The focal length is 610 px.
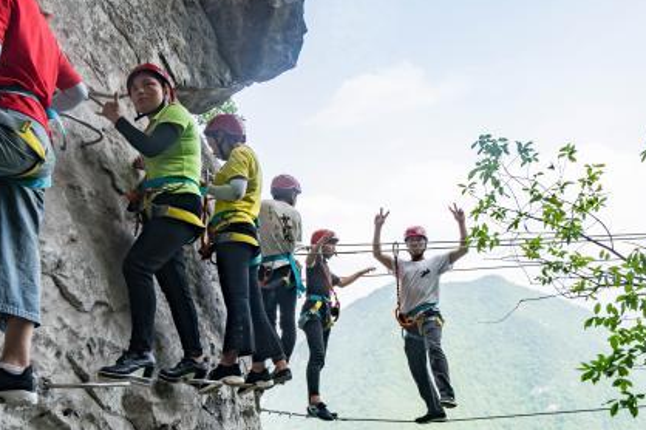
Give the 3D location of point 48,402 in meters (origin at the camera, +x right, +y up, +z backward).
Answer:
(-1.83, -1.25, -3.84)

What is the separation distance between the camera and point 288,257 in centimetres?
671

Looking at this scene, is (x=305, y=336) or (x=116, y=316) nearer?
(x=116, y=316)

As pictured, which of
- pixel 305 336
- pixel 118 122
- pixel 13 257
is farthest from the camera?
pixel 305 336

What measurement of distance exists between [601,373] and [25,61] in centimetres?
625

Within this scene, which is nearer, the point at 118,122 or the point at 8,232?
the point at 8,232

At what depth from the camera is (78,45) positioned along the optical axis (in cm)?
606

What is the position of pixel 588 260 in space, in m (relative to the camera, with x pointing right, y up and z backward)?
(3.39, -0.62, -8.01)

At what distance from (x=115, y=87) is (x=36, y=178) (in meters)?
3.58

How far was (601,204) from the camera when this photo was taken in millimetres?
8407

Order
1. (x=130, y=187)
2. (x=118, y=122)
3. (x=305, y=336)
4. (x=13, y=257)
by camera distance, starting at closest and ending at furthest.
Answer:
1. (x=13, y=257)
2. (x=118, y=122)
3. (x=130, y=187)
4. (x=305, y=336)

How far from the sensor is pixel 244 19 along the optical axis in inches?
406

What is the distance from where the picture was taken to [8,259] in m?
2.96

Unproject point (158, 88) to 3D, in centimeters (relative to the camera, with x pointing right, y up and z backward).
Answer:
(-130, 97, -483)

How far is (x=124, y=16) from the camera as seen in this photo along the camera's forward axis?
7.21m

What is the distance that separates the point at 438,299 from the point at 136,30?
483 cm

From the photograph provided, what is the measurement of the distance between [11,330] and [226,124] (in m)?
3.67

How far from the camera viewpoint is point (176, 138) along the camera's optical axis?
4599mm

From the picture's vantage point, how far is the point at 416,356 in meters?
7.16

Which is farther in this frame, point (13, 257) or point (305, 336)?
point (305, 336)

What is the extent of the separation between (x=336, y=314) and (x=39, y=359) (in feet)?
13.4

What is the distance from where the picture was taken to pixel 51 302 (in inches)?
170

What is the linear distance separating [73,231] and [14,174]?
1.84 m
